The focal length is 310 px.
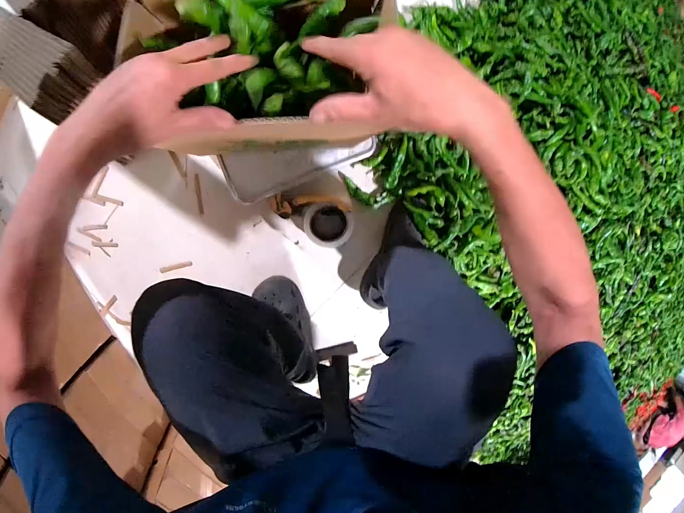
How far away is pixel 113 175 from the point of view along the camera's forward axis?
0.563 m

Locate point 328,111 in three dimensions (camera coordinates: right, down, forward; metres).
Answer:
(-0.011, -0.119, 0.231)

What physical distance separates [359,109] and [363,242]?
1.572 ft

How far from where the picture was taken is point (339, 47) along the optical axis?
7.73 inches

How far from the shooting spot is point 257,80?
238mm

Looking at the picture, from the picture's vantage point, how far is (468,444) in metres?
0.256

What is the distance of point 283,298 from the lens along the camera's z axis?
0.661 m

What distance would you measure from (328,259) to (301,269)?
65 mm

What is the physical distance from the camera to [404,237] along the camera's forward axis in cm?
65.8

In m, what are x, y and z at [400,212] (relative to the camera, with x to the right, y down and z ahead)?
(0.130, -0.098, 0.670)

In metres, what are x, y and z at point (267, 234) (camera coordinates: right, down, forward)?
(-0.165, -0.047, 0.660)

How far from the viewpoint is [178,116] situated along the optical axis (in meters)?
0.197

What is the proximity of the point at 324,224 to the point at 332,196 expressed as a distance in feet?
0.202

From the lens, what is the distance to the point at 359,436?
36.3 cm

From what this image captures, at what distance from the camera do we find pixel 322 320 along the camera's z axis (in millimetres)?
733
